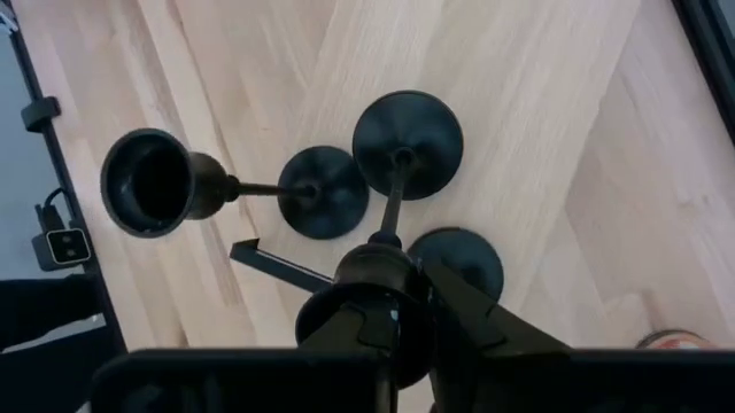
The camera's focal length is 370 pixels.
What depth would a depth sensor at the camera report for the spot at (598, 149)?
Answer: About 37.0 centimetres from the camera.
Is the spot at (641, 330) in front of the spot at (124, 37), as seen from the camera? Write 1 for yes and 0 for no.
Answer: 1
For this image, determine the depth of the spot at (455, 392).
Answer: 6.8 centimetres, roughly.
